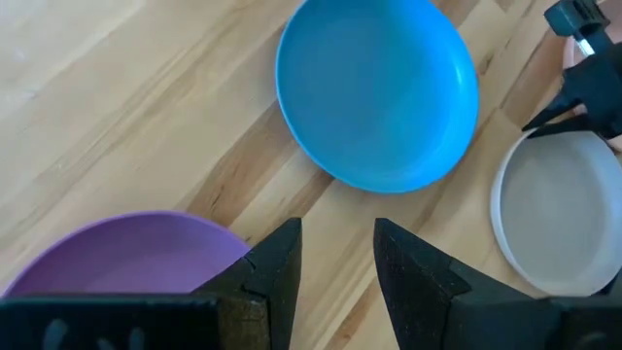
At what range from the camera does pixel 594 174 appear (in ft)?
1.240

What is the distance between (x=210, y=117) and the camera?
27.0 centimetres

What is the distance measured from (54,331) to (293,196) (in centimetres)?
24.6

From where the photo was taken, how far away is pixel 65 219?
9.25 inches

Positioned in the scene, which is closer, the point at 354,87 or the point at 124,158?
the point at 124,158

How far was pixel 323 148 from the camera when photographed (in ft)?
0.925

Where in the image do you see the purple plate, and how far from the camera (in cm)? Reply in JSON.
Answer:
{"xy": [126, 254], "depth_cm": 23.6}

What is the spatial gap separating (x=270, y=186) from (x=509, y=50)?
32.2 centimetres

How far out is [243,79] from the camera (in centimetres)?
28.1

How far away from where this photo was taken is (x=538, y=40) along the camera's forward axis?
379 millimetres

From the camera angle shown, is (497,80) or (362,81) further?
(497,80)

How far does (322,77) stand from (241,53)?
76 millimetres

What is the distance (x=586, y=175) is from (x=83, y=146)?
527 millimetres

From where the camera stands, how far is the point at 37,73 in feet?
0.786

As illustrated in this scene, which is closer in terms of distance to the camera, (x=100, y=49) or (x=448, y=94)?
(x=100, y=49)

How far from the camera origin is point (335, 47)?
0.981ft

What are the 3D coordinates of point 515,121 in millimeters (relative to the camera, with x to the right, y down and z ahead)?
(231, -65, 356)

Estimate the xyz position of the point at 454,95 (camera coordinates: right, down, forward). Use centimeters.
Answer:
(14.4, -8.4, 31.9)
